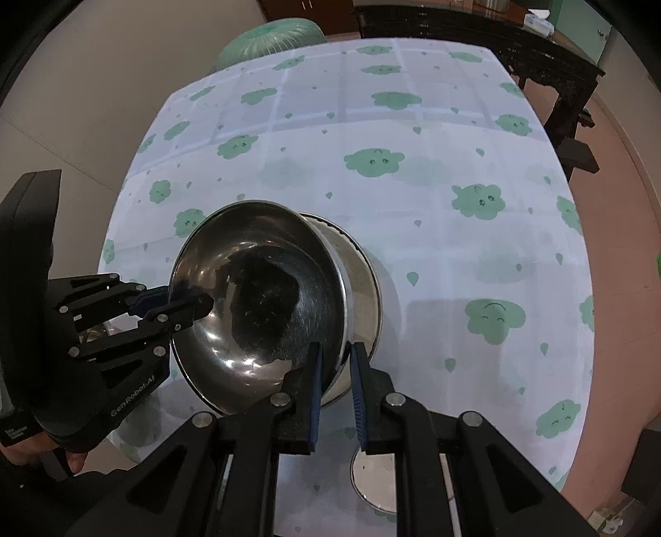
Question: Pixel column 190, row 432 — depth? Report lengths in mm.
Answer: 57 millimetres.

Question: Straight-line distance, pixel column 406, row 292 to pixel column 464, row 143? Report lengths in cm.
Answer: 20.3 centimetres.

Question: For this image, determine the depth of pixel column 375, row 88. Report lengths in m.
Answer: 0.290 metres.

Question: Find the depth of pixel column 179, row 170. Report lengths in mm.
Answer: 329 millimetres.

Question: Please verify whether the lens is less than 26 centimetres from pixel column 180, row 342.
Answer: Yes.

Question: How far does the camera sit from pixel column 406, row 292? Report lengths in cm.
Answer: 23.0 centimetres.

